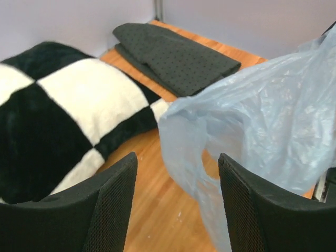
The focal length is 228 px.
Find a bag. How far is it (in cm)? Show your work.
Pixel: (265, 121)
Endpoints: (255, 66), (316, 180)
Apparent size = √((316 - 255)² + (180 - 66)²) = 129 px
Physical size ≈ 11.4 cm
Distance = focal length × physical size / apparent size = 228 × 11.4 / 129 = 20.1 cm
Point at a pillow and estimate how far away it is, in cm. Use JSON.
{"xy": [29, 121], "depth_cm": 34.6}
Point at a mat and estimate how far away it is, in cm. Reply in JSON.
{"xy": [176, 52], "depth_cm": 70.1}
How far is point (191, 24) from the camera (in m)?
0.888
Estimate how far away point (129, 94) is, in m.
0.451
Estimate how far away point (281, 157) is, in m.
0.198
